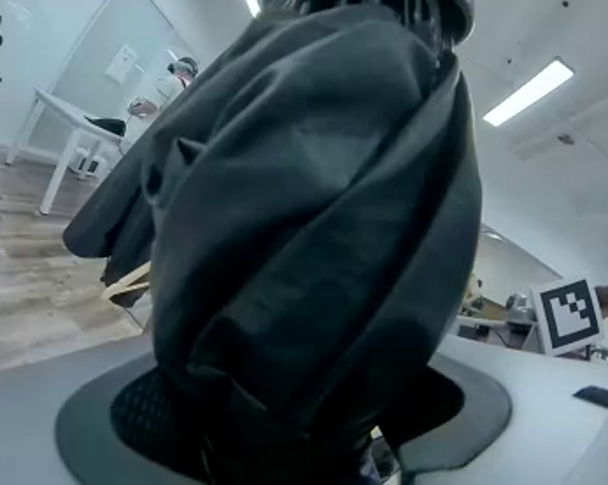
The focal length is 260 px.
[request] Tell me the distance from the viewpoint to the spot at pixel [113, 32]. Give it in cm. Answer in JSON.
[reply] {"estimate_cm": 212.8}
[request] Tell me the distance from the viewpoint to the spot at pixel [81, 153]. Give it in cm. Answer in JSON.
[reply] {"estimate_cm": 243.2}
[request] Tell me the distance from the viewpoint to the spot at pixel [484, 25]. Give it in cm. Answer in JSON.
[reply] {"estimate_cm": 206.8}
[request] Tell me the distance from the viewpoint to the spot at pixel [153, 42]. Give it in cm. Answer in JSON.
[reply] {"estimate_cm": 273.5}
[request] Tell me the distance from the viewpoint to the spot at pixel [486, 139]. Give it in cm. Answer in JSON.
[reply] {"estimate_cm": 341.0}
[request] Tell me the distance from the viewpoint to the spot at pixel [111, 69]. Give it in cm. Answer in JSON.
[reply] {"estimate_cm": 243.3}
